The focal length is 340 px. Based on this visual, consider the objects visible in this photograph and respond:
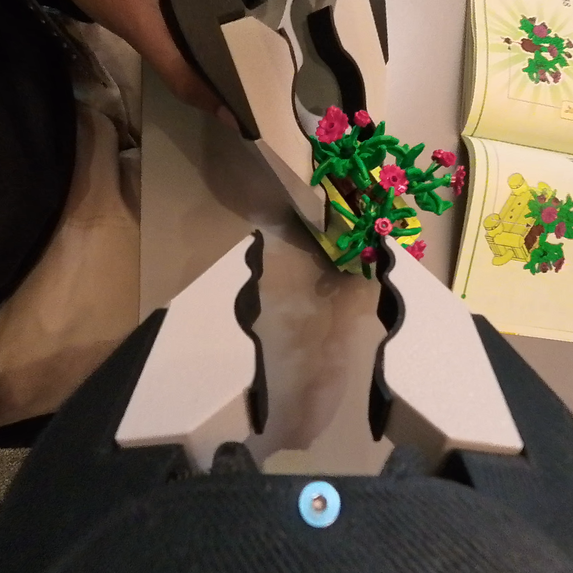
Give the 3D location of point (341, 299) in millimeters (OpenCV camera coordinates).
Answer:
(36, 7, 213)

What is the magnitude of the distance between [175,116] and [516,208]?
0.723 feet

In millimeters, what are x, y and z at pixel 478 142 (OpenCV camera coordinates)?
(126, -94, 206)

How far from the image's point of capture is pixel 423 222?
0.217 m

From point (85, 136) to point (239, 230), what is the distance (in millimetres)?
147

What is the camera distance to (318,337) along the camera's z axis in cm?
21.2

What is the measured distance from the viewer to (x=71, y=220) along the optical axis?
0.246 m

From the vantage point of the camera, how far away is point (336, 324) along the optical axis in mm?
213

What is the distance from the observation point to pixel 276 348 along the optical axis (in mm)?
210

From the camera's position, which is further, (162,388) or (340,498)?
(162,388)

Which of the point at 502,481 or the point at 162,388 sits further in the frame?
the point at 162,388

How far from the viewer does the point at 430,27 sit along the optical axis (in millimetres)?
223

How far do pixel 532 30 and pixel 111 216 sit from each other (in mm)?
326

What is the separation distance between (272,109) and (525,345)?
216 mm

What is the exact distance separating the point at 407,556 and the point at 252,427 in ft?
0.130

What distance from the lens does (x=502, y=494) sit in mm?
53

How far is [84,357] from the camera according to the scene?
27.0 centimetres

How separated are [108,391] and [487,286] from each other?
21.6cm

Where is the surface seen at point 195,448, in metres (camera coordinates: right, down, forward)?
(-0.016, 0.029, 0.067)

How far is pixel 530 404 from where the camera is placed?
65 mm
